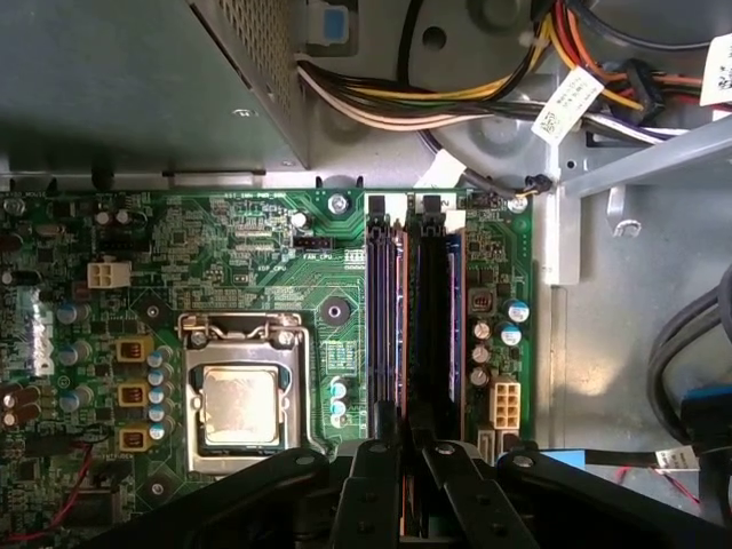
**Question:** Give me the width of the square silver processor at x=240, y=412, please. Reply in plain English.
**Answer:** I'd say 0.030 m.

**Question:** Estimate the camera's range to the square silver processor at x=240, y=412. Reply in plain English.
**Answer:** It's about 0.182 m away.

